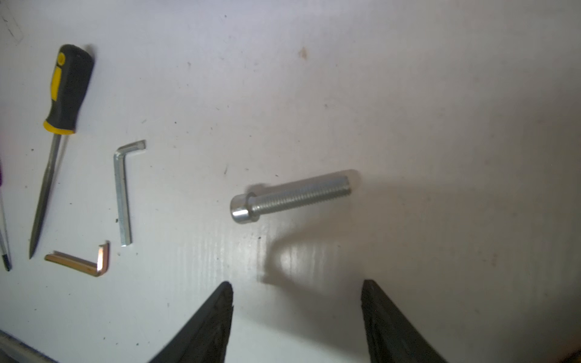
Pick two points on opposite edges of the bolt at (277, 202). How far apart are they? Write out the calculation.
True span ≈ 6.6 cm
Opposite edges: (230, 211), (350, 189)
Span in pixels = √((350 − 230)² + (211 − 189)²) = 122 px
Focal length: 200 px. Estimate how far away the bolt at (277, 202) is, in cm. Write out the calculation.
Distance from the camera = focal length × true span ÷ span in pixels = 200 × 6.6 ÷ 122 = 10.8 cm
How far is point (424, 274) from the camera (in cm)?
9.1
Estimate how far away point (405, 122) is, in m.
0.092
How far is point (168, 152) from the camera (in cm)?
12.9
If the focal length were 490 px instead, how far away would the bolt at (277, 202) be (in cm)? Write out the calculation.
Distance from the camera = focal length × true span ÷ span in pixels = 490 × 6.6 ÷ 122 = 26.5 cm
